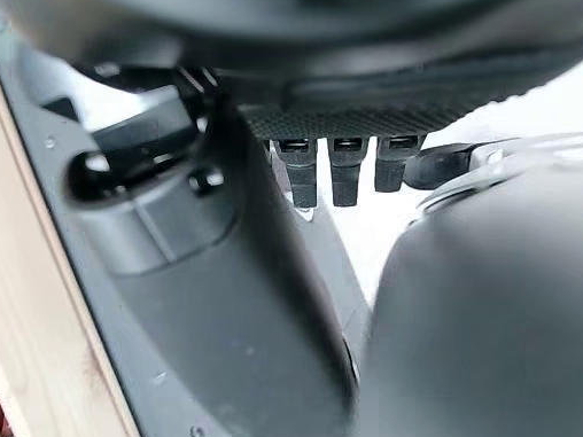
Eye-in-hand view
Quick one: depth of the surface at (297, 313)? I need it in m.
0.070 m
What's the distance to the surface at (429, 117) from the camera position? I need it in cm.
7.3 cm
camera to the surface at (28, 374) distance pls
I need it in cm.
26.6 cm
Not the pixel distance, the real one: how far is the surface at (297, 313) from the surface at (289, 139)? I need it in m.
0.044 m
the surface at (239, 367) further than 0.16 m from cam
no
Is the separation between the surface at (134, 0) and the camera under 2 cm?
no
